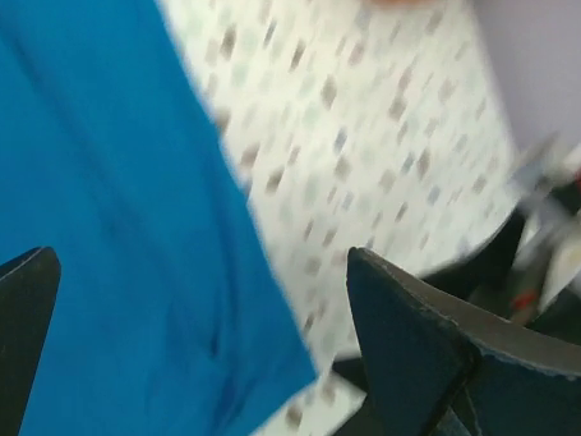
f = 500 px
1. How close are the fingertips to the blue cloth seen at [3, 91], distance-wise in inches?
9 inches.
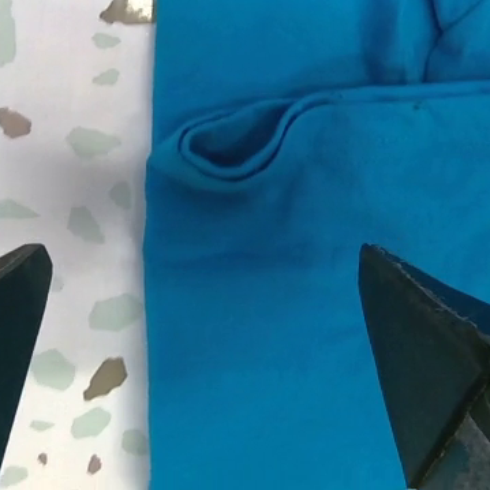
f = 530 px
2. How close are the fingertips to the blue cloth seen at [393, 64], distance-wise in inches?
4 inches.
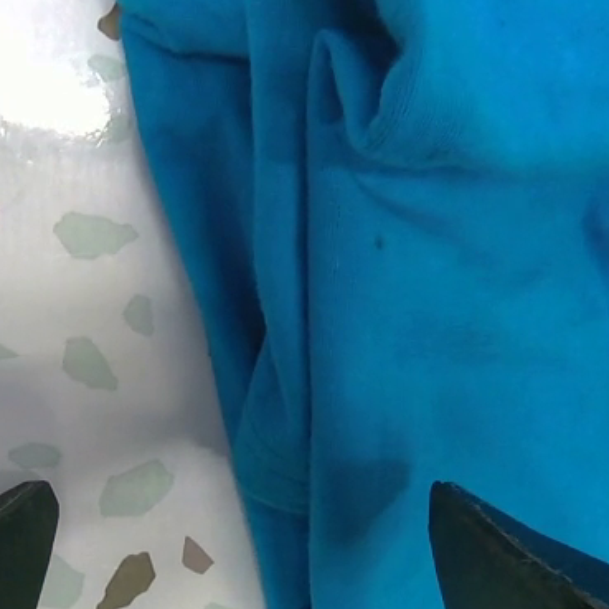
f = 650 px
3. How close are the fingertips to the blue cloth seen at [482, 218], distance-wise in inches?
3 inches.
